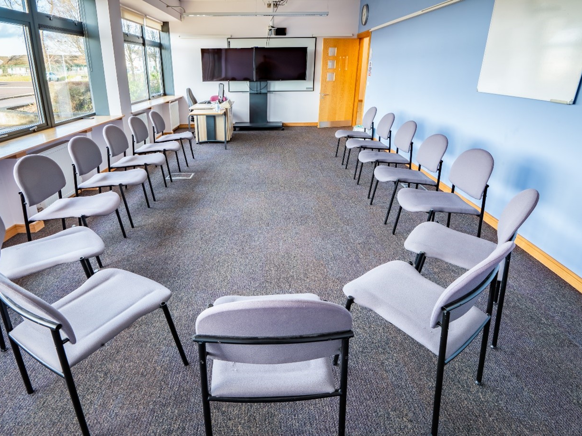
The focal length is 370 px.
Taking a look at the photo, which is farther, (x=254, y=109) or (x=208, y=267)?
(x=254, y=109)

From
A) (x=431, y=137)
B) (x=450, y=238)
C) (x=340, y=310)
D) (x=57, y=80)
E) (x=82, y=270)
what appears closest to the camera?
(x=340, y=310)

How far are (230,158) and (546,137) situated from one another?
437cm

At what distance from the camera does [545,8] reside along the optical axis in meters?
2.96

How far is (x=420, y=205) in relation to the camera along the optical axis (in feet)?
9.36

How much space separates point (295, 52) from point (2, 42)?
622 centimetres

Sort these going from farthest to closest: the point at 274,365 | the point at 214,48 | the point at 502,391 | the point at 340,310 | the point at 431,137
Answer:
the point at 214,48, the point at 431,137, the point at 502,391, the point at 274,365, the point at 340,310

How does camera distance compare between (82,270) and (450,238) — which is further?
(82,270)

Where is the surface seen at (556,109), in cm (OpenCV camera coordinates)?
(200, -82, 288)

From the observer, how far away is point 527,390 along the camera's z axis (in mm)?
1811

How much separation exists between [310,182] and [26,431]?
13.0 feet

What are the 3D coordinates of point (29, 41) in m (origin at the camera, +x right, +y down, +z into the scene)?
(-2.80, -1.90, 3.88)

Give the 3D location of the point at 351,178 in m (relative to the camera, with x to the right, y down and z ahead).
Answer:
(0.83, -0.55, 5.15)

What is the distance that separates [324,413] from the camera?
166cm

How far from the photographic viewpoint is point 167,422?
1.59m

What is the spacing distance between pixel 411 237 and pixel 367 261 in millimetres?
744

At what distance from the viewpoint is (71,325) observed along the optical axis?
1497 mm

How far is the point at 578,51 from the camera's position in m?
2.65

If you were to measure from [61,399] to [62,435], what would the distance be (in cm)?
21

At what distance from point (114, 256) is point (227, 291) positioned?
43.1 inches

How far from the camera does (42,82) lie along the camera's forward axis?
405cm

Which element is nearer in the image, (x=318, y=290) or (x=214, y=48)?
(x=318, y=290)

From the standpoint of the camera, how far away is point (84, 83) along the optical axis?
511 centimetres
